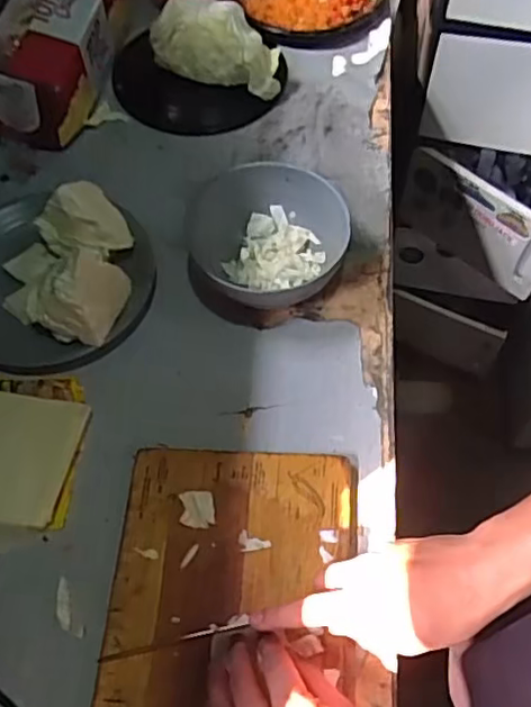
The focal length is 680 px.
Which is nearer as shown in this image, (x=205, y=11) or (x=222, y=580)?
(x=222, y=580)

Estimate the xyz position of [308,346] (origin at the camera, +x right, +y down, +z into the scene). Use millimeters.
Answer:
(46, -6, 719)

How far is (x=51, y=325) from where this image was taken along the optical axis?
69.8 centimetres

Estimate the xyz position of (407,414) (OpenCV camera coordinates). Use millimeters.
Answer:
(360, 155, 1689)

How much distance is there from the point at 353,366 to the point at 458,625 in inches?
11.93

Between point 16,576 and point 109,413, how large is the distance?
170 mm

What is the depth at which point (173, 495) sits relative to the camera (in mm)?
613

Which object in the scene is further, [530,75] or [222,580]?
[530,75]

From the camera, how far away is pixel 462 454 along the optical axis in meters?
1.641

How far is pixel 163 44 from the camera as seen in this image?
2.948 ft

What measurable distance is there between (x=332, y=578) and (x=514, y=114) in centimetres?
85.2

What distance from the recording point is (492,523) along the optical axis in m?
0.486

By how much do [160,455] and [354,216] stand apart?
364 millimetres

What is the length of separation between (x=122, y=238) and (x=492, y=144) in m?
0.690

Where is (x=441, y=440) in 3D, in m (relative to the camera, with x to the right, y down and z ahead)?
(0.441, 0.217, 1.662)

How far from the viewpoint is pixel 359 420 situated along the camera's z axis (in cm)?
66.3

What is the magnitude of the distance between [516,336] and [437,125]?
1.845ft

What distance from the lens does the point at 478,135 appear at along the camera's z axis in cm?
112.9

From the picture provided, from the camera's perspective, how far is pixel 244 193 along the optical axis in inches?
29.67

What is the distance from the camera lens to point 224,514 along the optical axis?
1.966 feet

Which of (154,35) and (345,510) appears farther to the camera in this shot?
(154,35)

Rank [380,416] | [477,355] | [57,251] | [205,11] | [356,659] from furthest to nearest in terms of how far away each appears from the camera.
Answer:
1. [477,355]
2. [205,11]
3. [57,251]
4. [380,416]
5. [356,659]

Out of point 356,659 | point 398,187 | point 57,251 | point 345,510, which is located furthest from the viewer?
point 398,187
